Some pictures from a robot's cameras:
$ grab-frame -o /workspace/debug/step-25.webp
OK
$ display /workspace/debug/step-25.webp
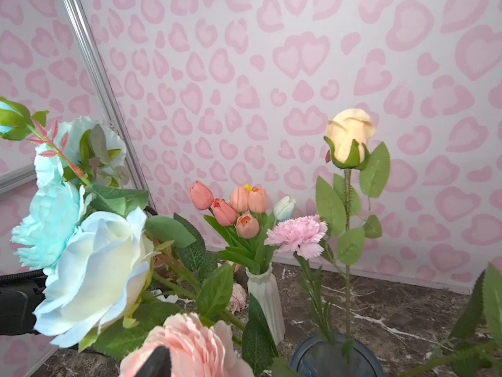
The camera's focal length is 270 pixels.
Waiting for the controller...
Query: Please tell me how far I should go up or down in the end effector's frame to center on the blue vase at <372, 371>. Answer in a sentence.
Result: To bring the jaws onto the blue vase at <372, 371> vertically in the wrist view, the gripper should travel 19.7 centimeters down.
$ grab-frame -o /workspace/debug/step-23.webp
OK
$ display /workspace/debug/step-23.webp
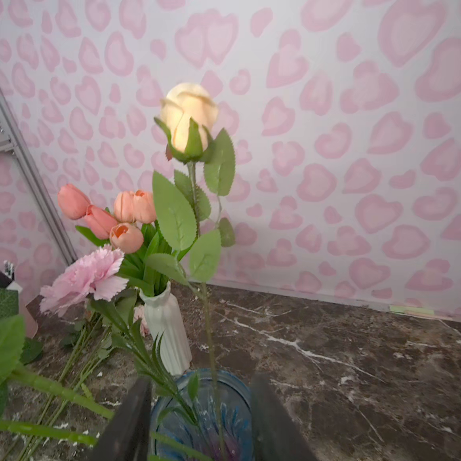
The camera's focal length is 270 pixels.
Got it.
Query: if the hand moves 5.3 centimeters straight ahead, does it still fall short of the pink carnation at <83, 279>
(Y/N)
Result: Y
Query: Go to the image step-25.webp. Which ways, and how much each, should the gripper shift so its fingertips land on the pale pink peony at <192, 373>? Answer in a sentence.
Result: Using the gripper's own axes, the move from the fingertips to the pale pink peony at <192, 373> is 2.6 centimeters left, 4.5 centimeters down and 2.5 centimeters forward.
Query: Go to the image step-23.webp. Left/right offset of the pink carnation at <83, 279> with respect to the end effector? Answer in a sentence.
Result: Centering the tool tip on the pink carnation at <83, 279> calls for a sideways translation of 8.9 centimeters left.
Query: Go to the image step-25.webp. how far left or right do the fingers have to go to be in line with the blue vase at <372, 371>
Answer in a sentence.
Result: The lateral move that lines the hand up with the blue vase at <372, 371> is 14.3 centimeters right.
